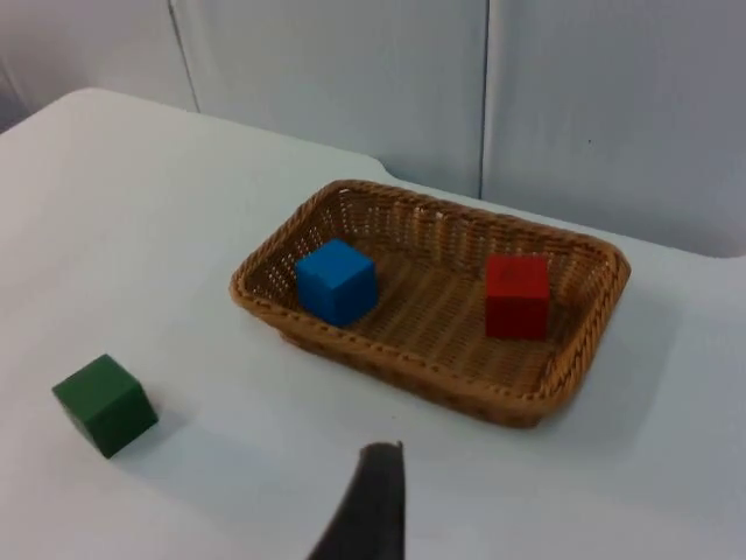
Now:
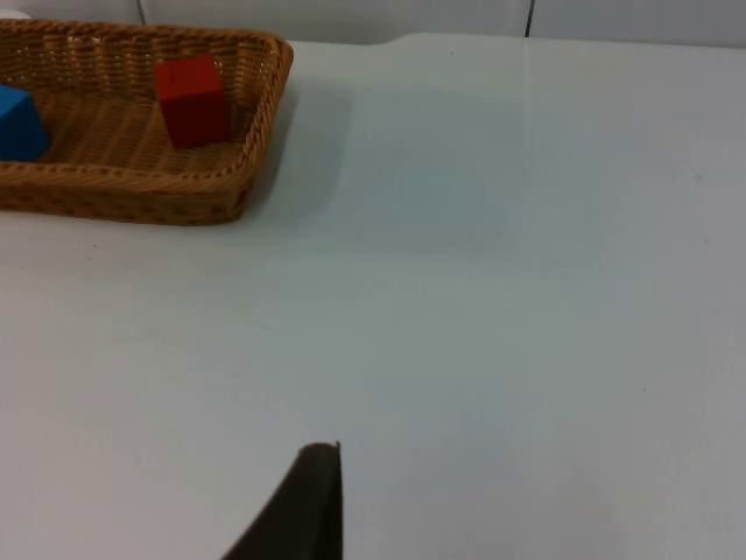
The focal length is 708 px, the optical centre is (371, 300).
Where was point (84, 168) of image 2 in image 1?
[406, 355]
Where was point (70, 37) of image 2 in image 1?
[417, 208]
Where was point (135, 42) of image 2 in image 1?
[474, 225]
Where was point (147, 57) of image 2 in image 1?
[481, 240]
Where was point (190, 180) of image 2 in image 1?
[501, 396]
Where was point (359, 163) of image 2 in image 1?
[675, 397]
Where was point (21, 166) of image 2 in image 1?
[353, 337]
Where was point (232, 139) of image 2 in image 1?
[544, 339]
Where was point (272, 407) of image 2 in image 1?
out of view
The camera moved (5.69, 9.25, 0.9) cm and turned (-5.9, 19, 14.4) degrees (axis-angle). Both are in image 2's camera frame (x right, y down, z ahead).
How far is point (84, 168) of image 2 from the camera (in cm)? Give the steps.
Match in image 1: (406, 355)
Lens distortion: small
Corrected for the turn = (406, 355) rotated by (5.9, -19, -14.4) degrees = (172, 302)
Disparity in y = 302 - 168 = 134 px
Pixels from centre = 302 - 300 = 2 px
Depth = (focal length * move down - pixels from centre * move ahead) / disparity = (708 * 9.25 - 2 * 0.9) / 134 = (6549 - 1.8) / 134 = 6547.2 / 134 = 48.9 cm
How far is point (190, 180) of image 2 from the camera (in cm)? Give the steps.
Match in image 1: (501, 396)
Lens distortion: small
Corrected for the turn = (501, 396) rotated by (5.9, -19, -14.4) degrees = (277, 317)
Disparity in y = 317 - 180 = 137 px
Pixels from centre = 317 - 300 = 17 px
Depth = (focal length * move down - pixels from centre * move ahead) / disparity = (708 * 9.25 - 17 * 0.9) / 137 = (6549 - 15.3) / 137 = 6533.7 / 137 = 47.7 cm
